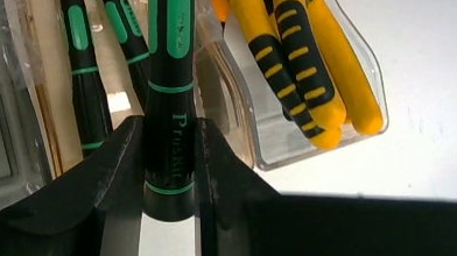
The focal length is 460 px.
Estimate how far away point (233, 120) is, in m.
0.204
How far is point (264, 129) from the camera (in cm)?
24.8
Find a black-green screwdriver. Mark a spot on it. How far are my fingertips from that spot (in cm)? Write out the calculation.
Where the fingertips would meet: pixel (166, 128), depth ≈ 14.9 cm
Black-green screwdriver: pixel (169, 114), depth ≈ 13.3 cm
Ahead = object depth - fingertip depth = 13.3 - 14.9 = -1.6 cm
Right of the fingertips ≈ 0.1 cm
Down from the fingertips ≈ -0.6 cm
Straight-line distance = √(ahead² + right² + down²) = √((-1.6)² + 0.1² + (-0.6)²) = 1.7 cm
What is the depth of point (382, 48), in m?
0.314
